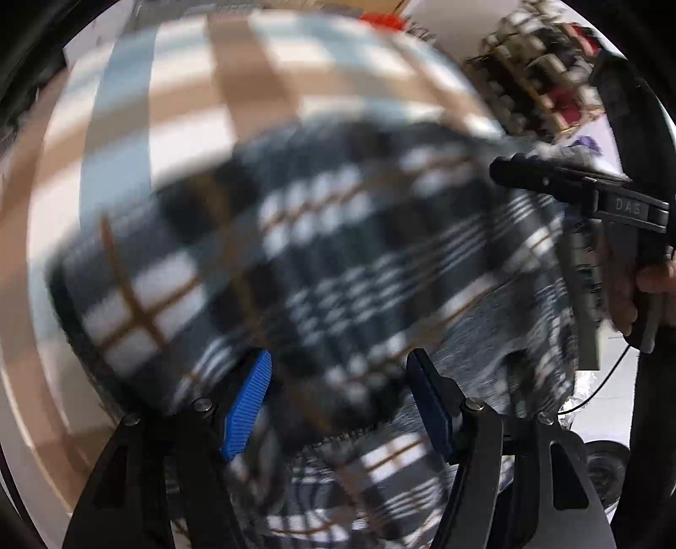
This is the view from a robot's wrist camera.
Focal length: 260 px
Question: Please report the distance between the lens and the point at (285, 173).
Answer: 0.099 metres.

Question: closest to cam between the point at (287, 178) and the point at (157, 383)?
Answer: The point at (157, 383).

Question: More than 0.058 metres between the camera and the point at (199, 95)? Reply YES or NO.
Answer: YES.

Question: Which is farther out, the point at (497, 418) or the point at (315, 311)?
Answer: The point at (315, 311).

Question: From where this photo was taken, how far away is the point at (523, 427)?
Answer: 0.061 metres.

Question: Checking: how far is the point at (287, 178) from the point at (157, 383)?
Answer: 0.094 metres.

